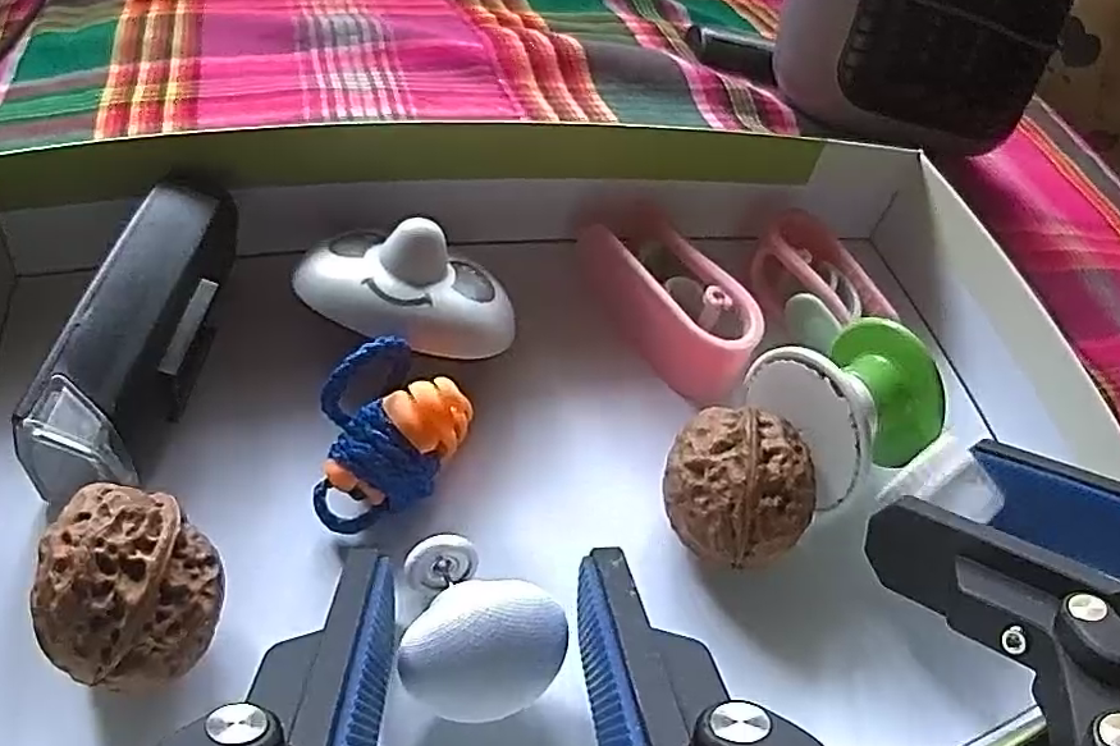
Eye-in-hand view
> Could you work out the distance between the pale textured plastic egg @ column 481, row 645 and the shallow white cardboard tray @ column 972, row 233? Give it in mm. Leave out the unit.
167
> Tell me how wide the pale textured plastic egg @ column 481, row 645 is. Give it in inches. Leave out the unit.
0.9
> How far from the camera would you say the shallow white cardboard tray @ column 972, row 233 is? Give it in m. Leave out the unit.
0.178
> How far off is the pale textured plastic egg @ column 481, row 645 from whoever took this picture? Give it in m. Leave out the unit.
0.102
